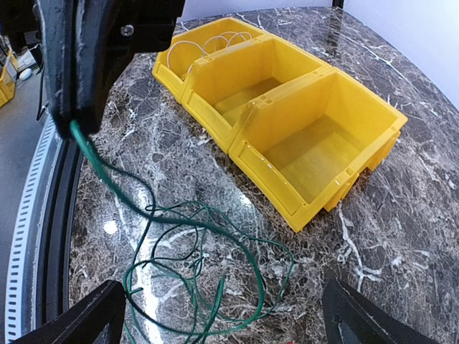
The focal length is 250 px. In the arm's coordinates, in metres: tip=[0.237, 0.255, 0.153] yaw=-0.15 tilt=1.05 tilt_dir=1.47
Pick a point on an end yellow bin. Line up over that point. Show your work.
End yellow bin: at (305, 142)
Where the gripper would land: (236, 311)
Error right in the picture ≈ 0.096 m
Error up in the picture ≈ 0.199 m
Picture right, in the arm's axes = (cos(yaw), sin(yaw)) = (cos(-0.15), sin(-0.15)) = (0.989, -0.149)
Picture up, in the arm's axes = (-sin(yaw), cos(yaw)) = (0.149, 0.989)
Move = error right × picture right + error up × picture up = 0.096 × (0.989, -0.149) + 0.199 × (0.149, 0.989) = (0.125, 0.183) m
New position = tip + move = (0.237, 0.255) + (0.125, 0.183) = (0.362, 0.438) m
Distance to move = √(0.125² + 0.183²) = 0.222 m
Lined up before the move (within 0.02 m)? 0.222 ≥ 0.02, so no
